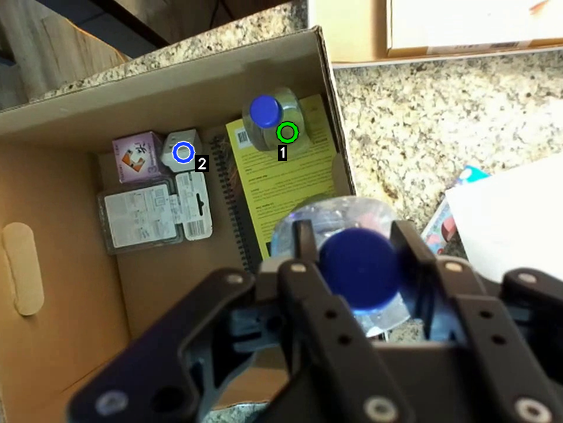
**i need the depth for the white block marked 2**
around 59.3 centimeters

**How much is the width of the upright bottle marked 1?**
around 6.3 centimeters

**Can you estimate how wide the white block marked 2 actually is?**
around 5.8 centimeters

